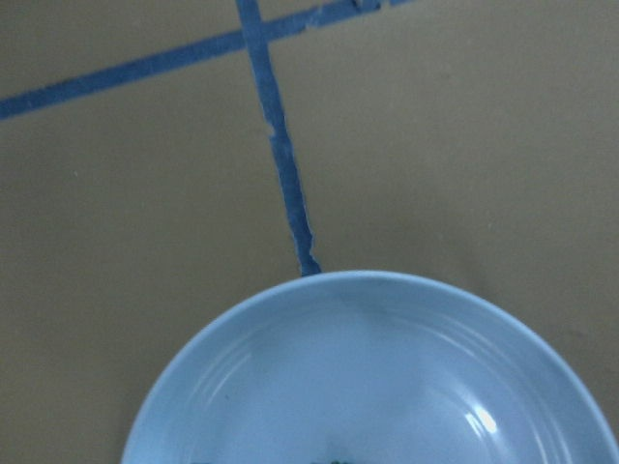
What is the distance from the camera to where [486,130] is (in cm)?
19.6

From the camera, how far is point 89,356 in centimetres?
20.7

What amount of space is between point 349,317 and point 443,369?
45mm

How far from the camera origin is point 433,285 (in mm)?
171

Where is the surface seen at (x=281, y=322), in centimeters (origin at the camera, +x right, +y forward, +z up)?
(-1.2, 18.6, -3.8)

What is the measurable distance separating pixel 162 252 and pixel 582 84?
0.200 m

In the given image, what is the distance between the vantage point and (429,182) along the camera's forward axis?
197 millimetres

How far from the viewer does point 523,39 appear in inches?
7.72

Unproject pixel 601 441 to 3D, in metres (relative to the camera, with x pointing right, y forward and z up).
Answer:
(0.109, 0.167, -0.079)

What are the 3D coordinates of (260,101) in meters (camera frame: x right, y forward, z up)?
(-0.023, 0.205, 0.059)

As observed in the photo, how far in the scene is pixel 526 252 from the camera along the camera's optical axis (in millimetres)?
193

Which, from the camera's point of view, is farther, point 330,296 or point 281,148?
point 281,148

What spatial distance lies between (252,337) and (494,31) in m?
0.170

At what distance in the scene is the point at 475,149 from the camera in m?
0.196

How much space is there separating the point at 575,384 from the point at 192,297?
0.523ft

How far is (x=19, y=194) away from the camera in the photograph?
21.2 cm

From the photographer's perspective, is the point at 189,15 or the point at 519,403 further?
the point at 189,15

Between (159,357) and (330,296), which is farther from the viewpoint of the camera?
(159,357)

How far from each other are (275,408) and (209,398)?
0.029 m

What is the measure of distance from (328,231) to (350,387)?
0.223 ft

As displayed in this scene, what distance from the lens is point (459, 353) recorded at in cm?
18.8
